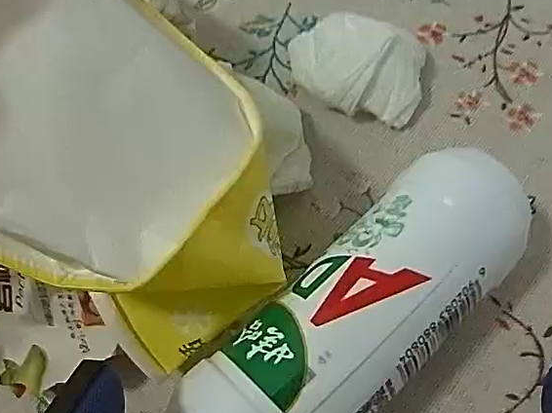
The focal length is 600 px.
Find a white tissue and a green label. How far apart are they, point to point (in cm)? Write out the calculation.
White tissue: at (355, 63), depth ≈ 17.7 cm
Green label: at (268, 349), depth ≈ 12.0 cm
Difference across the image ≈ 7.5 cm
Depth difference = 17.7 − 12.0 = 5.7 cm
Distance = √(difference across the image² + depth difference²) = √(7.5² + 5.7²) = 9.4 cm
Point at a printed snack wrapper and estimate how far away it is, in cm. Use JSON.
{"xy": [24, 98], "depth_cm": 10.6}
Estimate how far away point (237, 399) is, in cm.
11.5
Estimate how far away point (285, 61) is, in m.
0.201
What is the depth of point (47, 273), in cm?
10.3
